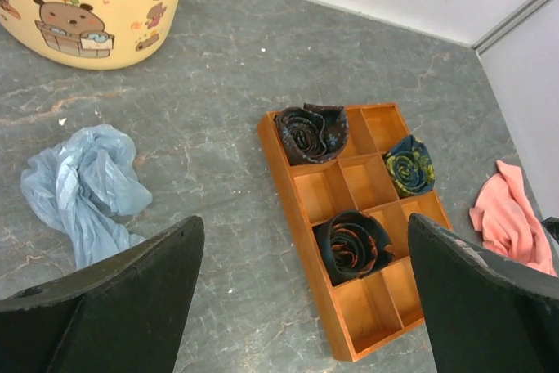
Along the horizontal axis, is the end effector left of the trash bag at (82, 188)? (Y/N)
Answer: N
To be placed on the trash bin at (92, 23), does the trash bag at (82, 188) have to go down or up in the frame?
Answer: up
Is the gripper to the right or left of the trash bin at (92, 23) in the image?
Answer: right
